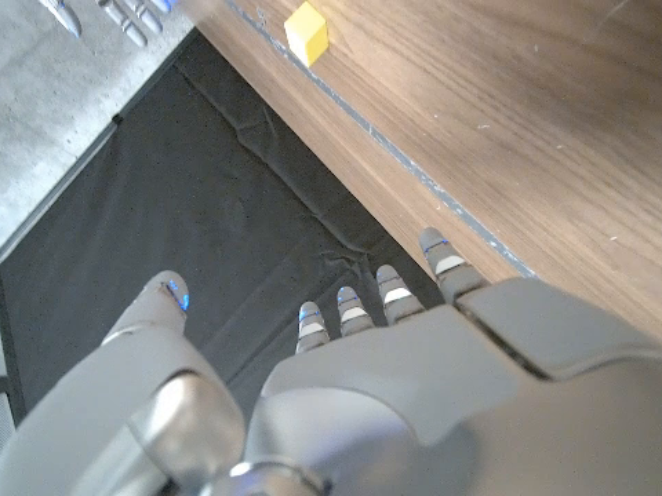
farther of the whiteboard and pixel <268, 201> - no whiteboard visible
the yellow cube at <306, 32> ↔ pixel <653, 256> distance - 24.3 centimeters
